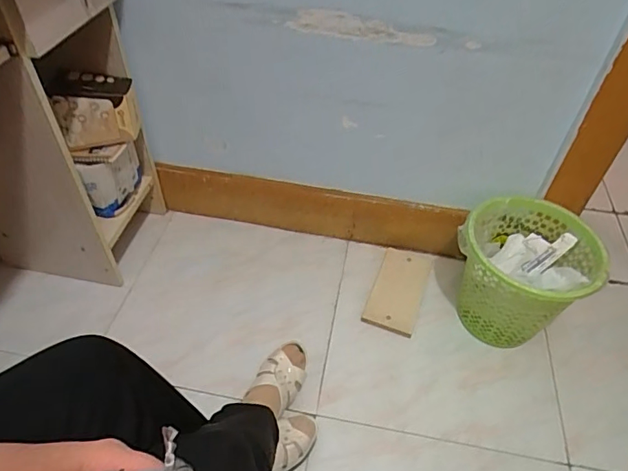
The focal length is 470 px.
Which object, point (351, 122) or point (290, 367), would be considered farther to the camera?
point (351, 122)

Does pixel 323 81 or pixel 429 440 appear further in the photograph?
pixel 323 81

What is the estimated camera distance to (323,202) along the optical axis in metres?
1.215

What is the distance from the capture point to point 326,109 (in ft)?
3.611

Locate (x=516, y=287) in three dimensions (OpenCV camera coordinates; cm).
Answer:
(38.9, 10.0, 90.3)

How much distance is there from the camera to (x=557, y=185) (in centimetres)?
107.6

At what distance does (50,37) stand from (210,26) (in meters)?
0.329

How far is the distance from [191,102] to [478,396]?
0.977m

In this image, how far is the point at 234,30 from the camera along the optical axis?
0.985m

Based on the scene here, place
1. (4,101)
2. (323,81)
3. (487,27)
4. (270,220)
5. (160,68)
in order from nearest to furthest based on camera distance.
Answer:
(4,101) < (487,27) < (323,81) < (160,68) < (270,220)

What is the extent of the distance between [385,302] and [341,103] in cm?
48.6

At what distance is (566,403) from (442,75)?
0.750 m

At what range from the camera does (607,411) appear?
1.003 metres

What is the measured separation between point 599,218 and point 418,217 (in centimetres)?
60.8

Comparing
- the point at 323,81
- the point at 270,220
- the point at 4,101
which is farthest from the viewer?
the point at 270,220

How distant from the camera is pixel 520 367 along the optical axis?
1064 mm

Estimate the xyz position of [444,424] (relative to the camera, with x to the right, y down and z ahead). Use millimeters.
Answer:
(267, 385, 961)

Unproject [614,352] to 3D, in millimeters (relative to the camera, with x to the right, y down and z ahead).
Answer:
(709, 275, 1106)

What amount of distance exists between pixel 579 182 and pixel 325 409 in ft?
2.482

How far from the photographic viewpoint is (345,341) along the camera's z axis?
3.544 feet

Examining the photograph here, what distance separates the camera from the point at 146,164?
116.9 centimetres

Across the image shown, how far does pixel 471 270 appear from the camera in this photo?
102.0cm

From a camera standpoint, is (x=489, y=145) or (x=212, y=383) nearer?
(x=212, y=383)
